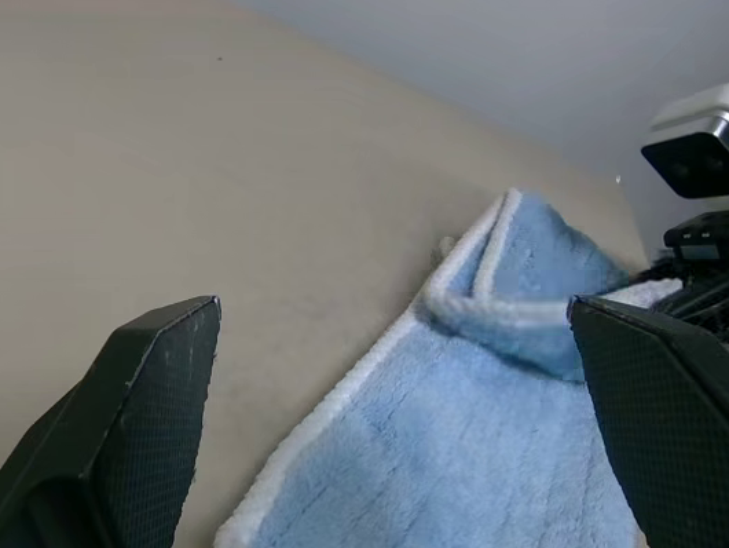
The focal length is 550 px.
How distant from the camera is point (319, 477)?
151mm

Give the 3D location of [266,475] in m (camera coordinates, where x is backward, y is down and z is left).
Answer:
(-0.144, 0.054, 0.026)

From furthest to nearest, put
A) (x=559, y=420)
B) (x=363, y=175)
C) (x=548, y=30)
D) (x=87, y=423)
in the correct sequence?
(x=548, y=30)
(x=363, y=175)
(x=559, y=420)
(x=87, y=423)

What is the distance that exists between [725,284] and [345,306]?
165 millimetres

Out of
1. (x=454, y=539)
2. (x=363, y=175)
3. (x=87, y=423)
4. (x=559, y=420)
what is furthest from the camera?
(x=363, y=175)

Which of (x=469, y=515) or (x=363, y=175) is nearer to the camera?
(x=469, y=515)

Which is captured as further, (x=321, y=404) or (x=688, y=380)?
(x=321, y=404)

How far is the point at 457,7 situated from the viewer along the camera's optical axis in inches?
32.93

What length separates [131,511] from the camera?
6.4cm

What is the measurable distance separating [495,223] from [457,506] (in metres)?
0.168

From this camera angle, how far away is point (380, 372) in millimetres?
196

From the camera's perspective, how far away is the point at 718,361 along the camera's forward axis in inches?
2.83

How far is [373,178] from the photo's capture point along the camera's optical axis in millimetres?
393

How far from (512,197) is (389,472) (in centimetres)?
19.4

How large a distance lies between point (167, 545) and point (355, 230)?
24.7cm

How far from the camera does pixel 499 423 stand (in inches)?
8.12

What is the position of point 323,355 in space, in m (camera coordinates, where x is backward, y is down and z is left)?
(-0.211, 0.032, 0.016)

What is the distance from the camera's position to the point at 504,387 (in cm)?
22.5

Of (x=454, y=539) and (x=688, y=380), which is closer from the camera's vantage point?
(x=688, y=380)

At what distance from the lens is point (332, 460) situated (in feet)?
0.516

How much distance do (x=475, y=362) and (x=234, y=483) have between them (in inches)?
4.56

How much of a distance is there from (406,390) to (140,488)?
13.7 centimetres

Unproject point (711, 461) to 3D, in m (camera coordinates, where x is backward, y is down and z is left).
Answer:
(-0.066, 0.022, -0.041)
